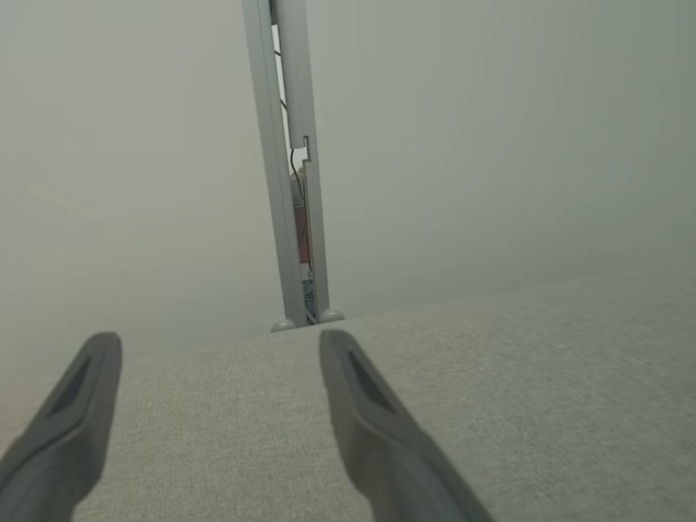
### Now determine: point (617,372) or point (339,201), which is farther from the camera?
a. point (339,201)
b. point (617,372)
a. point (339,201)

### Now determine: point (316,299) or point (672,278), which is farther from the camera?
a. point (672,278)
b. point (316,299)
b. point (316,299)

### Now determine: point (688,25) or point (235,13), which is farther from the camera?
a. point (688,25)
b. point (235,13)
a. point (688,25)

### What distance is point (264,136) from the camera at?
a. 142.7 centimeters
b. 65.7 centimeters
b. 65.7 centimeters

